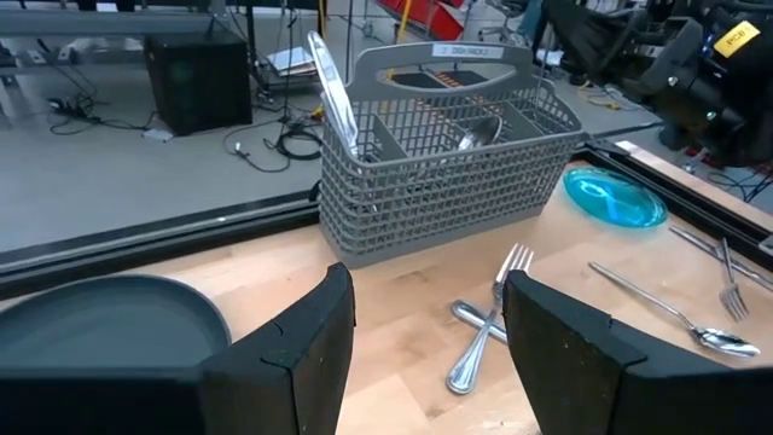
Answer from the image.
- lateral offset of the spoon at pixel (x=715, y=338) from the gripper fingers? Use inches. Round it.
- 12in right
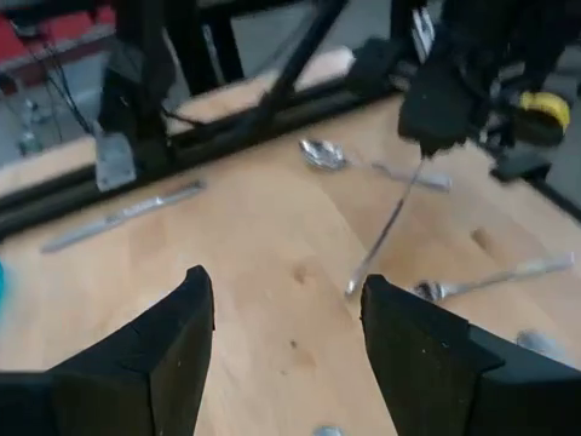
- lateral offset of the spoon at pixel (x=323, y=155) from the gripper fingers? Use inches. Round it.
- 3in right
